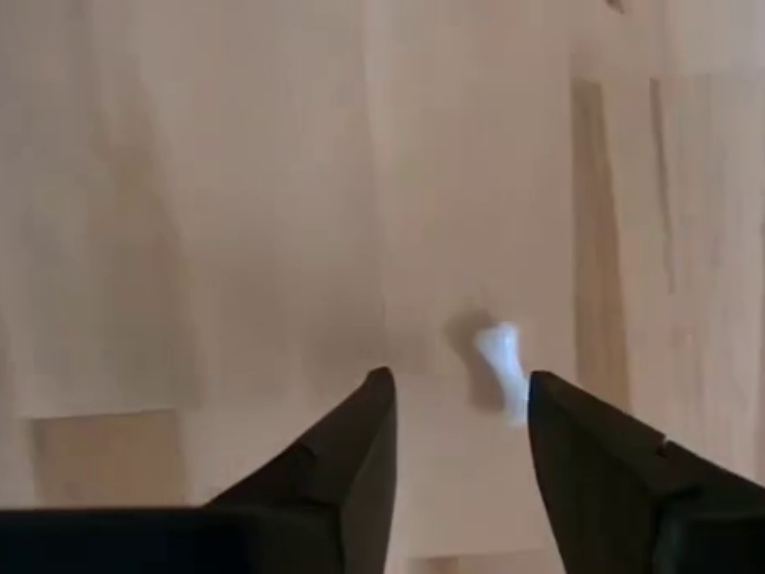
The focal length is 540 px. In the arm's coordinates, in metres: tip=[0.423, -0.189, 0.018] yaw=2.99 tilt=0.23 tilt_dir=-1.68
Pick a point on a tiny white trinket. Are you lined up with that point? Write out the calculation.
Tiny white trinket: pixel (501, 365)
Spot straight below the gripper: (463, 365)
Gap right in the picture ≈ 0.009 m
Gap up in the picture ≈ 0.000 m
Picture right, in the arm's axes = (cos(yaw), sin(yaw)) = (cos(2.99), sin(2.99)) = (-0.989, 0.151)
Picture up, in the arm's axes = (-sin(yaw), cos(yaw)) = (-0.151, -0.989)
Move = gap right × picture right + gap up × picture up = 0.009 × (-0.989, 0.151) + 0.000 × (-0.151, -0.989) = (-0.009, 0.001) m
Target = tip + move = (0.423, -0.189) + (-0.009, 0.001) = (0.414, -0.188) m
Length of the move = √((-0.009)² + 0.001²) = 0.009 m
Lined up (within 0.02 m)? 0.009 < 0.02, so yes
